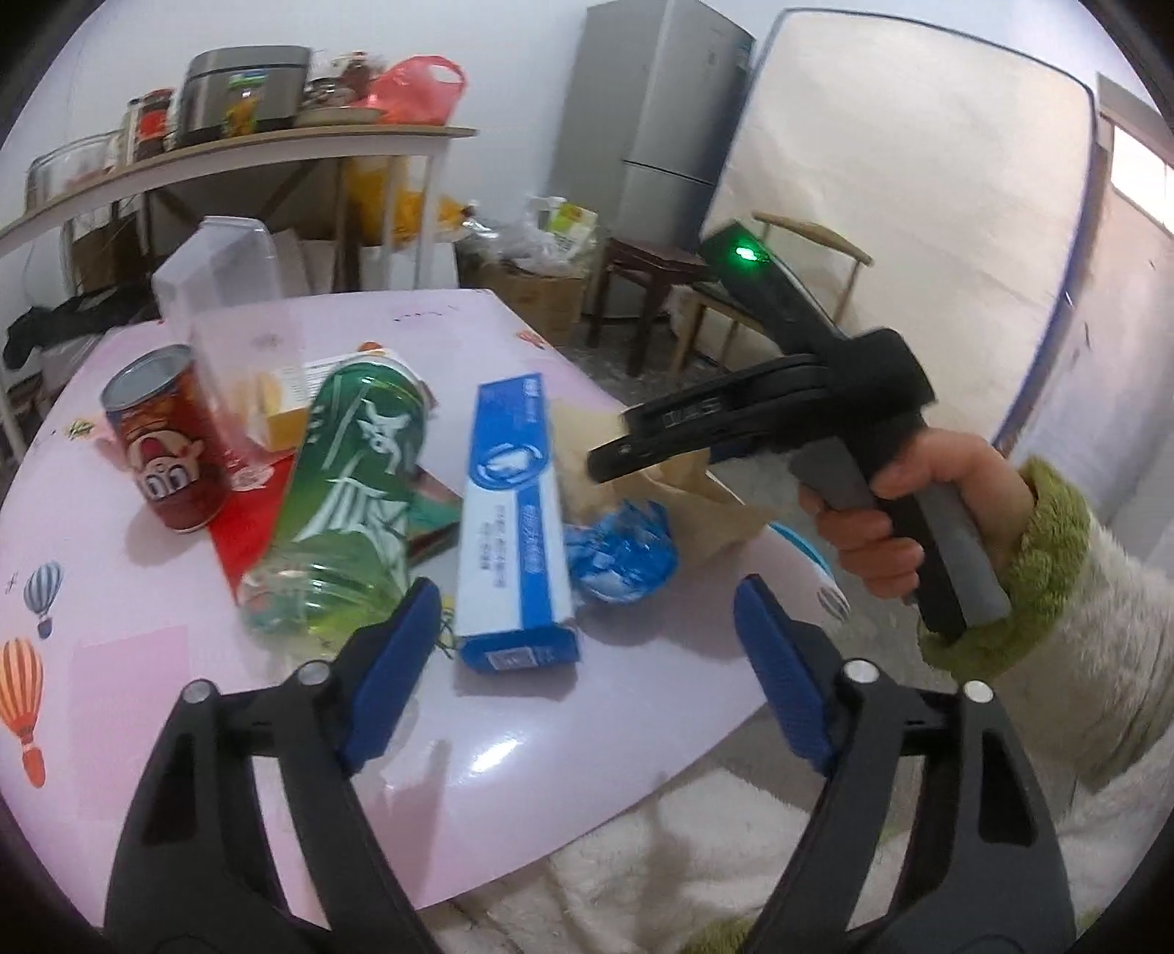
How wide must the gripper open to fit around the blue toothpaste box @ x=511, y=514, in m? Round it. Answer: Somewhere near 0.05m.
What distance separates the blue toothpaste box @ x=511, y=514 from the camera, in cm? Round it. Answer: The depth is 20cm.
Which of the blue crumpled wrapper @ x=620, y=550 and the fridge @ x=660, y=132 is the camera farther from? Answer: Farther: the fridge
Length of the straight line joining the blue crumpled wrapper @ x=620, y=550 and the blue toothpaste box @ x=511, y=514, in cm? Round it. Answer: It's about 5cm.
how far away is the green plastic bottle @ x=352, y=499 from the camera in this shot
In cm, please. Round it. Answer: 16cm, roughly.
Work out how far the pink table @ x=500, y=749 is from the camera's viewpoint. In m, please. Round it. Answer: Depth: 0.15m.
